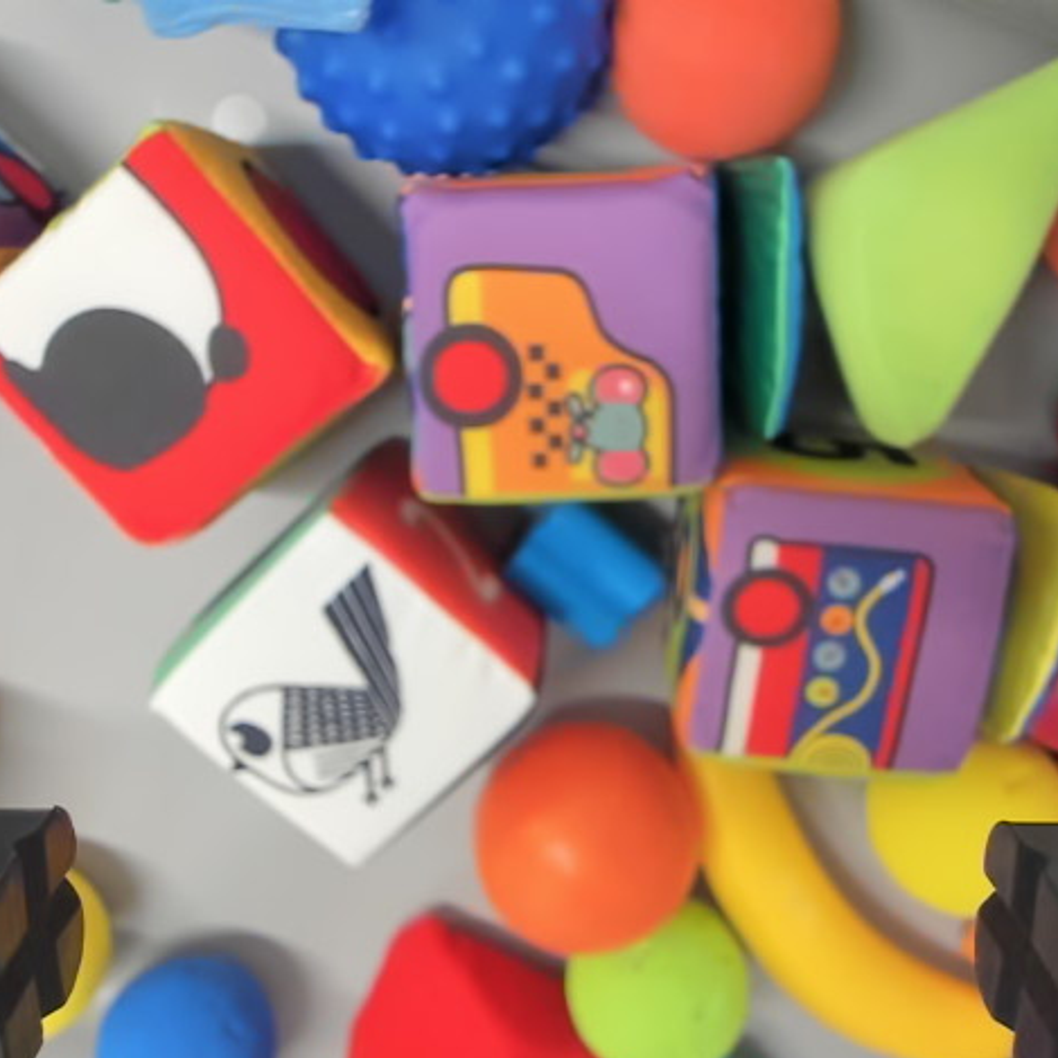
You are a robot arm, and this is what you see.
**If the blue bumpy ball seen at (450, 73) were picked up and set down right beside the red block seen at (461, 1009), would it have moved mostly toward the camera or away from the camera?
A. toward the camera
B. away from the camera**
B

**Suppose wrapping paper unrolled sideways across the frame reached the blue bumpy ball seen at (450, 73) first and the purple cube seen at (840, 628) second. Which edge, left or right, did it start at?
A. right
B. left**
B

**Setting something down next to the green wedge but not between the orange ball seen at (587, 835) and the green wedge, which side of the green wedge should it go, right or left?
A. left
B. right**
B

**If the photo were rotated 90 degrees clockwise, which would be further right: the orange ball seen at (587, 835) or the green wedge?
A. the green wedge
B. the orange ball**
A

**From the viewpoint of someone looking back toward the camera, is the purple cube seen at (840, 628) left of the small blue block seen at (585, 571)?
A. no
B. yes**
B

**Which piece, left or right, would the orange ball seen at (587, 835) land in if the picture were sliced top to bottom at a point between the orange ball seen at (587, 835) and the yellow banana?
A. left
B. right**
A

